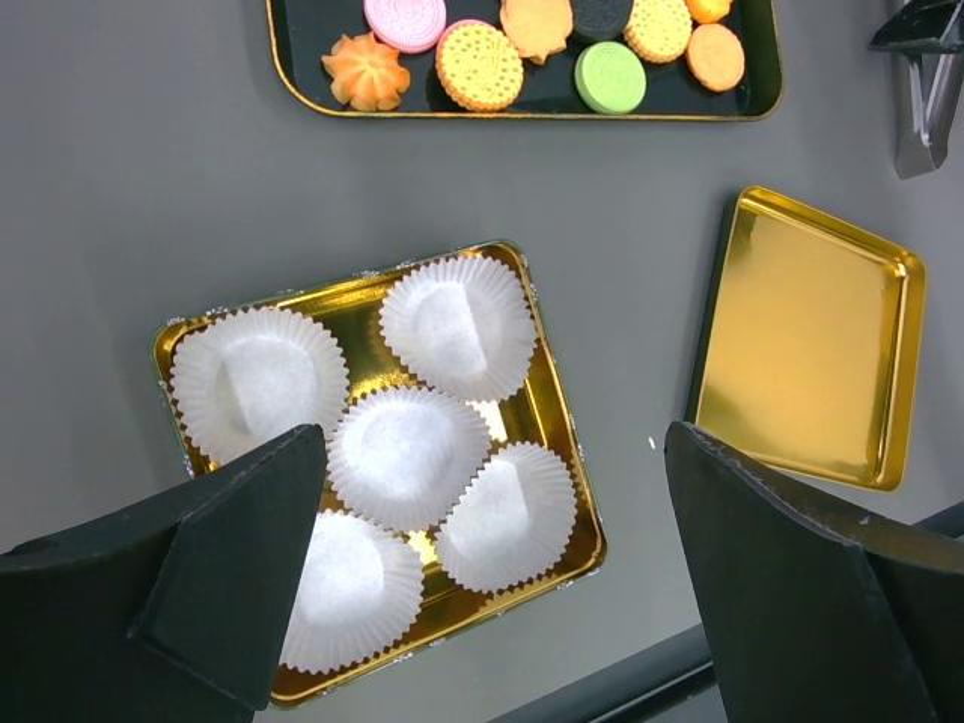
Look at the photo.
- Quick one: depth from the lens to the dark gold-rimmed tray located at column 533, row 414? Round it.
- The depth is 31 cm.
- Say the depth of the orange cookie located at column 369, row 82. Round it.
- About 30 cm from the camera.
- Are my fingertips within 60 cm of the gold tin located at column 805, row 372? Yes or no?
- Yes
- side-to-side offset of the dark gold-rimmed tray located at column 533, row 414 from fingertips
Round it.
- 2 cm right or so.
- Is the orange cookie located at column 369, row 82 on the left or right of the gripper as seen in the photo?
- It's left for the orange cookie located at column 369, row 82.
